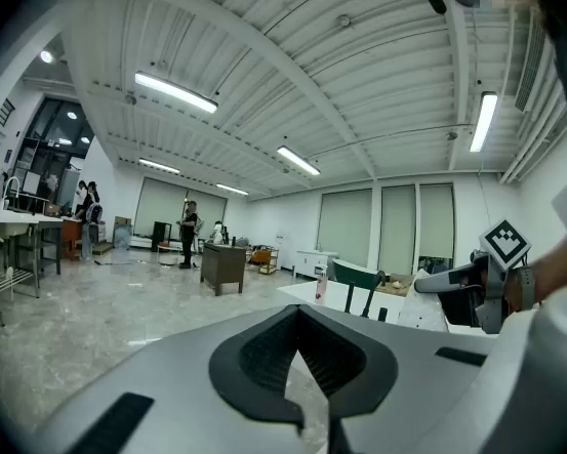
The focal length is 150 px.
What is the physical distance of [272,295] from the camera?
8.780 ft

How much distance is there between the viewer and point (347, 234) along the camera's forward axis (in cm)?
408.5

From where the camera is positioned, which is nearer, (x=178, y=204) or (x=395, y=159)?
(x=395, y=159)

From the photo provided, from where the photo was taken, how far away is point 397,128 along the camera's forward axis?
6.437ft

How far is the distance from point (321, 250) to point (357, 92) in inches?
153.33

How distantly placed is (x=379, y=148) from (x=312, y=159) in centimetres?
159.7

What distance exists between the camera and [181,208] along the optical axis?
558.4 centimetres

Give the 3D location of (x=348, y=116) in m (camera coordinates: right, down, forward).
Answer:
(1.006, -1.787, 2.047)

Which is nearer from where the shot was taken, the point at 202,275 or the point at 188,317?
the point at 188,317

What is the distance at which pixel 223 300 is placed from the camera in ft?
7.060

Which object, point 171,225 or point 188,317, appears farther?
point 171,225

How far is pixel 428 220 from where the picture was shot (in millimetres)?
2653

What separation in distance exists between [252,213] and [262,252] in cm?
227.1

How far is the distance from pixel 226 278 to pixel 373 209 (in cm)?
365.3

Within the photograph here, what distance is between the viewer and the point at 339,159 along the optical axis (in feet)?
11.077

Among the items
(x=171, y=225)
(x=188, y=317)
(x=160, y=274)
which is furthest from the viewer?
(x=171, y=225)

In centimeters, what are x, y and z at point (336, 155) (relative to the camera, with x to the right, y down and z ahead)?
(120.0, -165.2, 323.3)

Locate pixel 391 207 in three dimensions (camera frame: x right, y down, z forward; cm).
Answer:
(267.7, -49.1, 334.6)

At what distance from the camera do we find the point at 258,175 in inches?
199.96

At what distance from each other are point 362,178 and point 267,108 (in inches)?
112.93

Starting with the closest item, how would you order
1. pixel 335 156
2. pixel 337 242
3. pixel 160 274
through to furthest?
pixel 160 274
pixel 335 156
pixel 337 242

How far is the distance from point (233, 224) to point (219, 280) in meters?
4.248

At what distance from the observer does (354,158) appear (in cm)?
319.1
